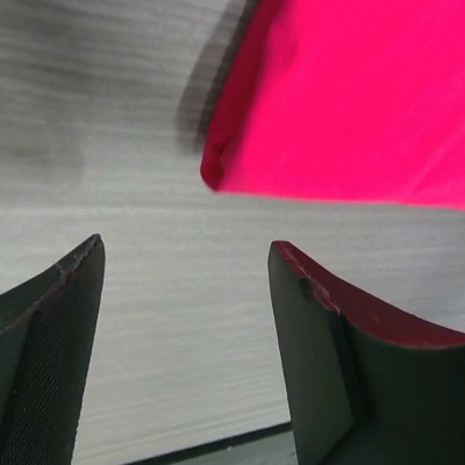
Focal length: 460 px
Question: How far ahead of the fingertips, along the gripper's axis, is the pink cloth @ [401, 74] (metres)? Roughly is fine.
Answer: ~0.07 meters

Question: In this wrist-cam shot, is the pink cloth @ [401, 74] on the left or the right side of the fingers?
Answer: Right

